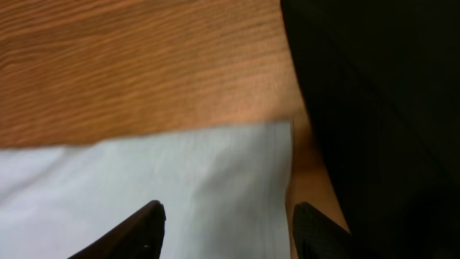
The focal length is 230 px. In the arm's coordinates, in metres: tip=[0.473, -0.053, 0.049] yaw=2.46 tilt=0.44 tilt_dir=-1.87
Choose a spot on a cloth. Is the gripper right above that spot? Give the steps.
Cloth: pixel (213, 171)
Spot straight below the gripper: (242, 183)
Offset right in the image: about -0.018 m
Offset up in the image: about 0.007 m
Image right, in the arm's axes = (cos(yaw), sin(yaw)) = (cos(2.46), sin(2.46)) = (-0.777, 0.630)
Image up, in the arm's axes = (-sin(yaw), cos(yaw)) = (-0.630, -0.777)
Move = offset right * image right + offset up * image up = -0.018 * (-0.777, 0.630) + 0.007 * (-0.630, -0.777) = (0.010, -0.017) m
Goal = tip + move = (0.473, -0.053) + (0.010, -0.017) = (0.483, -0.070) m
Distance to move = sqrt(0.010^2 + (-0.017)^2) = 0.01972 m
Lined up (within 0.02 m)? 0.01972 < 0.02, so yes
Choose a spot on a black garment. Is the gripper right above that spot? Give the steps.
Black garment: pixel (376, 47)
Spot straight below the gripper: (242, 183)
Offset right in the image: about 0.071 m
Offset up in the image: about 0.077 m
Image right, in the arm's axes = (cos(yaw), sin(yaw)) = (cos(2.46), sin(2.46)) = (-0.777, 0.630)
Image up, in the arm's axes = (-sin(yaw), cos(yaw)) = (-0.630, -0.777)
Move = offset right * image right + offset up * image up = 0.071 * (-0.777, 0.630) + 0.077 * (-0.630, -0.777) = (-0.104, -0.015) m
Goal = tip + move = (0.473, -0.053) + (-0.104, -0.015) = (0.369, -0.068) m
Distance to move = sqrt((-0.104)^2 + (-0.015)^2) = 0.105 m
Lined up (within 0.02 m)? 0.105 >= 0.02, so no
